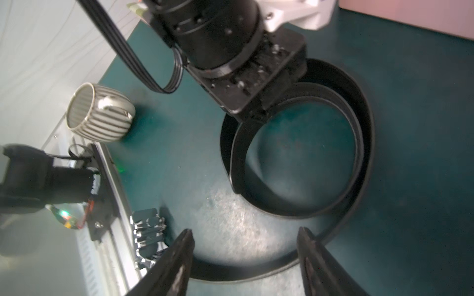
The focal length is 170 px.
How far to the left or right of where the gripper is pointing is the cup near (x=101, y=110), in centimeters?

left 24.6

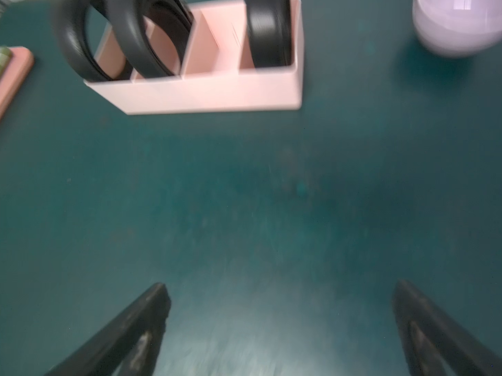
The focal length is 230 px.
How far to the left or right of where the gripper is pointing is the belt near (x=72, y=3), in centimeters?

left 24.0

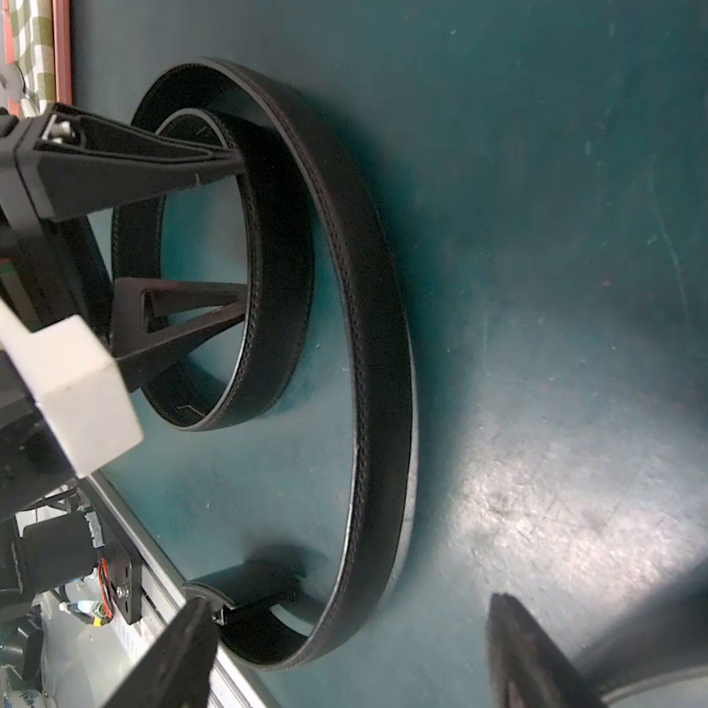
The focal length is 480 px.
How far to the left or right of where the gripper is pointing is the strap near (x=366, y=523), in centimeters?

right 1.3

